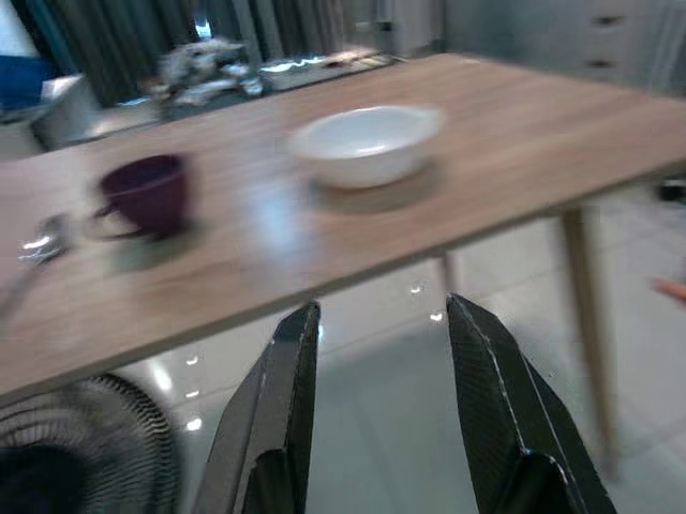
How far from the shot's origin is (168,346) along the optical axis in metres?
0.345

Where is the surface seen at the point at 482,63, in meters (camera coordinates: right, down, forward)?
(0.265, -0.375, 0.848)

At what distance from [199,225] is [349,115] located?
21.5 centimetres

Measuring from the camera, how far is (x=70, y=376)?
12.80 inches

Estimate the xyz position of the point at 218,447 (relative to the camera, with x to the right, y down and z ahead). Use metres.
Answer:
(-0.020, 0.030, 0.068)

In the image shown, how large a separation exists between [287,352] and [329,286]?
0.272 m

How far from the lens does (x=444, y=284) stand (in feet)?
3.932

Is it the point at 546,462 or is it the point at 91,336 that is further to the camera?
the point at 91,336

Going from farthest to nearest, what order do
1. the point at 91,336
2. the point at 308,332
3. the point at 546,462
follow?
the point at 91,336 > the point at 308,332 > the point at 546,462

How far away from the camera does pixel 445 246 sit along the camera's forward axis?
0.374 metres

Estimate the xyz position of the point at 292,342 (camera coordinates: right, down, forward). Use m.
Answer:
(-0.011, 0.017, 0.086)

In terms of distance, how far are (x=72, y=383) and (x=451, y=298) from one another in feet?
1.099

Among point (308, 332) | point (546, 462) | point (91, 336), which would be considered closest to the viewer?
point (546, 462)

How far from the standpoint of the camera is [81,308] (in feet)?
1.237

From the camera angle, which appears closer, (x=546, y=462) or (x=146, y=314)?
(x=546, y=462)

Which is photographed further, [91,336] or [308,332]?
[91,336]

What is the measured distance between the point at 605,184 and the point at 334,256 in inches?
10.02

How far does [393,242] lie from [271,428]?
31.5 centimetres

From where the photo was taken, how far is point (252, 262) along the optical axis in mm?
387

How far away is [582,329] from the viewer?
626mm

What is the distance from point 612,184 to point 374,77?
23.63 inches

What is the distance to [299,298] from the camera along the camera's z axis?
0.353m

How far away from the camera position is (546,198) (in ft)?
1.290
